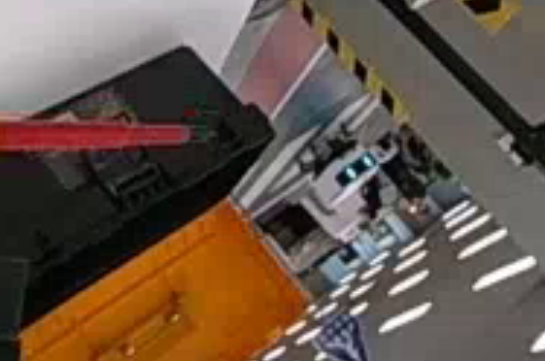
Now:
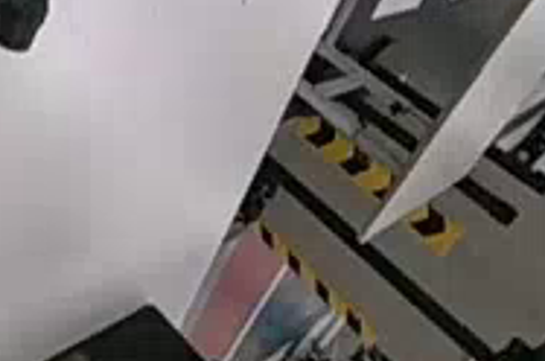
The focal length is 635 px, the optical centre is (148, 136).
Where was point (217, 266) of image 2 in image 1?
[252, 39]
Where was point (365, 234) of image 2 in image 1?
[414, 2]
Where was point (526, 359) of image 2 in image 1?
out of view
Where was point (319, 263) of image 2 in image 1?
[358, 38]
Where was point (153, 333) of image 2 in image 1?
[187, 73]
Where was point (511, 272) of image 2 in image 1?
out of view
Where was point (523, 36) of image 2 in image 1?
out of view
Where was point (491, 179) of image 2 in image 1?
out of view
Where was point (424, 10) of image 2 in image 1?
out of view
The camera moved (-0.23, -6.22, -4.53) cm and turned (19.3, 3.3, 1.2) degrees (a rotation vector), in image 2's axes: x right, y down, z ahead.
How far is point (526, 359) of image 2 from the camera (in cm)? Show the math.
Match in image 1: out of view, so can't triangulate
Depth by eye ≈ 160.4 cm
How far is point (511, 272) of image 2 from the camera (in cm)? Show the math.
Match in image 1: out of view, so can't triangulate
Depth by eye ≈ 251.6 cm
